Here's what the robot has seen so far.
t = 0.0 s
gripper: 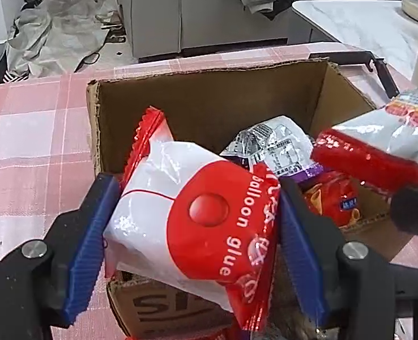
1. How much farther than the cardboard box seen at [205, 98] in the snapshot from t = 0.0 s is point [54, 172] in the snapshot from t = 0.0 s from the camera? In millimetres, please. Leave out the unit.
64
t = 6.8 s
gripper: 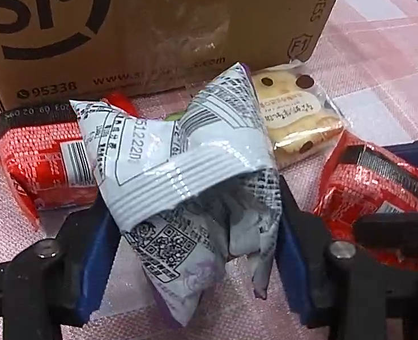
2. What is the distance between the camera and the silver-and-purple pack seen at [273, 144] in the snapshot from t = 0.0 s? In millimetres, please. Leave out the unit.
324
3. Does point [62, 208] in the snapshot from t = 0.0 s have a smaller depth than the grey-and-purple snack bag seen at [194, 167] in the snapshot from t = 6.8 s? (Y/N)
N
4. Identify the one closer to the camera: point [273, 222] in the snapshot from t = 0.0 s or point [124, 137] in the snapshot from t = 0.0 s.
point [273, 222] in the snapshot from t = 0.0 s
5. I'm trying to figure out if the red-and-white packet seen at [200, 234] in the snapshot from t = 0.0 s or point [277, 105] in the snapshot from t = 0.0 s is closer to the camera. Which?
red-and-white packet seen at [200, 234] in the snapshot from t = 0.0 s
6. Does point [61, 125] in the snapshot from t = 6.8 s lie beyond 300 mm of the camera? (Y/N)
N
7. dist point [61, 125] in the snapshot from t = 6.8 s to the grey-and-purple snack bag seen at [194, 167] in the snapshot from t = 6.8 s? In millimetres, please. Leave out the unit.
112
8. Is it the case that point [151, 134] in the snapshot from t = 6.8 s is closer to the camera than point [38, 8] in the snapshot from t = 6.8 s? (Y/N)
Y
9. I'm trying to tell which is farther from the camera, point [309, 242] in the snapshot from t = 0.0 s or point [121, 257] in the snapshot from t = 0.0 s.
point [121, 257] in the snapshot from t = 0.0 s
